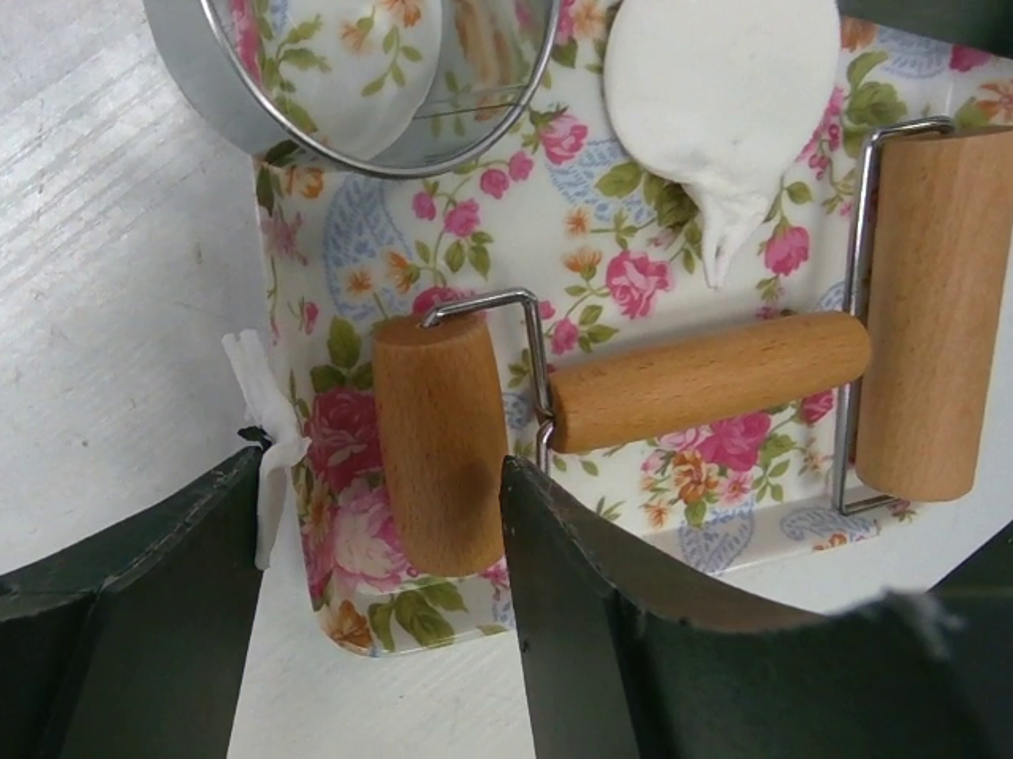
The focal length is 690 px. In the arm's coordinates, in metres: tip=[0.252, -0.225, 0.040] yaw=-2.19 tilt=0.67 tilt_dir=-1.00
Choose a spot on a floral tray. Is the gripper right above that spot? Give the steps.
Floral tray: pixel (553, 220)
Spot straight below the gripper: (370, 446)
Offset right in the image ≈ 0.051 m
Offset up in the image ≈ 0.051 m
Image right, in the arm's axes = (cos(yaw), sin(yaw)) = (cos(-2.19), sin(-2.19)) = (-0.580, -0.814)
Image up, in the arm's axes = (-sin(yaw), cos(yaw)) = (0.814, -0.580)
Move = offset right · image right + offset up · image up = 0.051 · (-0.580, -0.814) + 0.051 · (0.814, -0.580) = (0.012, -0.071) m
New position = tip + move = (0.252, -0.225) + (0.012, -0.071) = (0.264, -0.296) m
Distance to move = √(0.012² + (-0.071)²) = 0.072 m
Lined up (within 0.02 m)? 0.072 ≥ 0.02, so no
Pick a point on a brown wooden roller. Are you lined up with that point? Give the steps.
Brown wooden roller: pixel (950, 174)
Spot straight below the gripper: (370, 446)
Offset right in the image ≈ 0.152 m
Offset up in the image ≈ 0.064 m
Image right, in the arm's axes = (cos(yaw), sin(yaw)) = (cos(-2.19), sin(-2.19)) = (-0.580, -0.814)
Image up, in the arm's axes = (-sin(yaw), cos(yaw)) = (0.814, -0.580)
Move = offset right · image right + offset up · image up = 0.152 · (-0.580, -0.814) + 0.064 · (0.814, -0.580) = (-0.036, -0.161) m
New position = tip + move = (0.252, -0.225) + (-0.036, -0.161) = (0.216, -0.386) m
Distance to move = √((-0.036)² + (-0.161)²) = 0.165 m
Lined up (within 0.02 m)? 0.165 ≥ 0.02, so no
